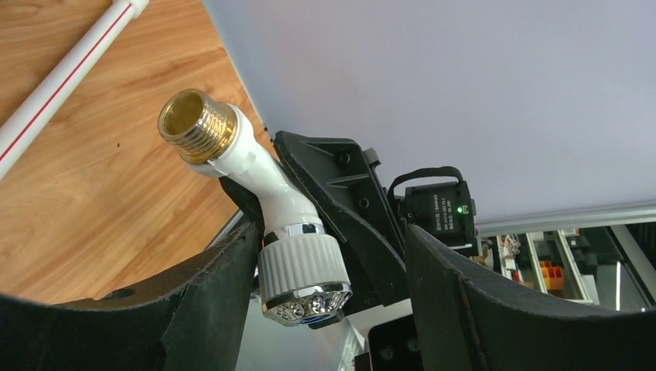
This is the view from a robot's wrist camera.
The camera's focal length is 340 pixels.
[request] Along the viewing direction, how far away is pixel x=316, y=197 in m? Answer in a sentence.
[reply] The camera's distance to pixel x=316, y=197 comes out to 0.160 m.
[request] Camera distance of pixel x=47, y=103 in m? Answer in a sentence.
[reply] The estimated depth of pixel x=47, y=103 from the camera is 0.346 m.
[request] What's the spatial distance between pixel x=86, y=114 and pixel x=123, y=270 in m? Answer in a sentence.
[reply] The vector from pixel x=86, y=114 to pixel x=123, y=270 has a length of 0.196 m.
